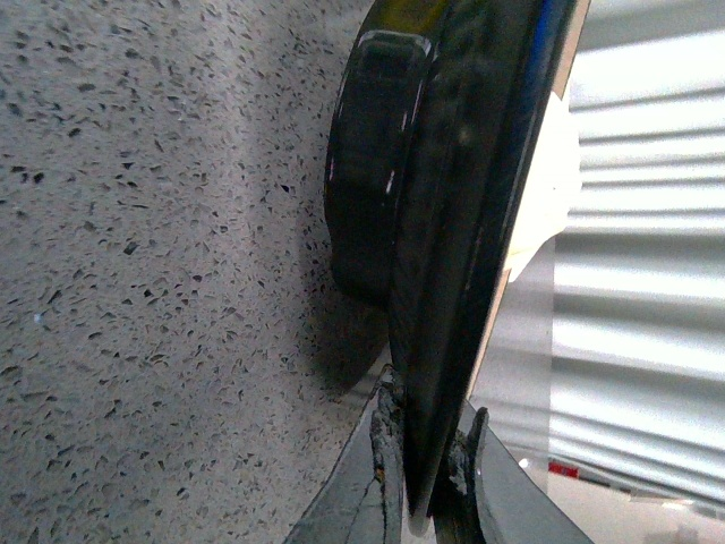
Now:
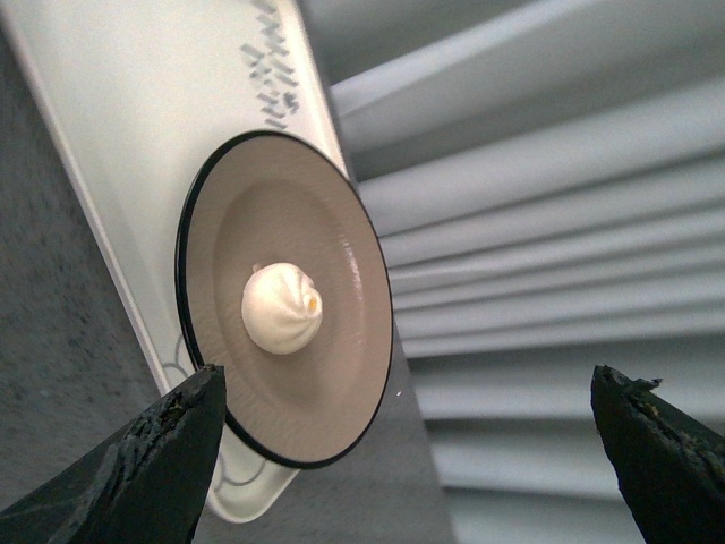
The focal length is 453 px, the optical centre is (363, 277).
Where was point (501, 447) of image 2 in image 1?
[623, 330]
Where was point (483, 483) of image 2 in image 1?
[596, 360]
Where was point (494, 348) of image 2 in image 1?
[650, 236]
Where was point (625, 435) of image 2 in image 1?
on the gripper
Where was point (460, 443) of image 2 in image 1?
[582, 324]
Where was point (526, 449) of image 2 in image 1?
[649, 334]
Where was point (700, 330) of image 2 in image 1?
out of view
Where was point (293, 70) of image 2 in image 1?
out of view
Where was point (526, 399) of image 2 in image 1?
[669, 285]
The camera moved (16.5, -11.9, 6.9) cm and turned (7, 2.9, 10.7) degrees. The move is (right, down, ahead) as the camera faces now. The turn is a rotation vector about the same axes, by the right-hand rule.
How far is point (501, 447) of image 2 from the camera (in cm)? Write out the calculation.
Same point in image 1: (623, 330)
Lens distortion: small
Corrected for the turn = (623, 330) rotated by (-7, -2.9, -10.7) degrees = (607, 338)
Disparity in y = 338 - 447 = -109 px
Pixels from centre = 338 - 277 = 61 px
Depth = (focal length * move down - pixels from centre * move ahead) / disparity = (453 * (-11.9) - 61 * 6.9) / (-109) = (-5390.7 - 420.9) / (-109) = -5811.6 / (-109) = 53.3 cm
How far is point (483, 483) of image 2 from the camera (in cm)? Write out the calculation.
Same point in image 1: (596, 360)
Lens distortion: small
Corrected for the turn = (596, 360) rotated by (-7, -2.9, -10.7) degrees = (589, 372)
Disparity in y = 372 - 483 = -111 px
Pixels from centre = 372 - 277 = 95 px
Depth = (focal length * move down - pixels from centre * move ahead) / disparity = (453 * (-11.9) - 95 * 6.9) / (-111) = (-5390.7 - 655.5) / (-111) = -6046.2 / (-111) = 54.5 cm
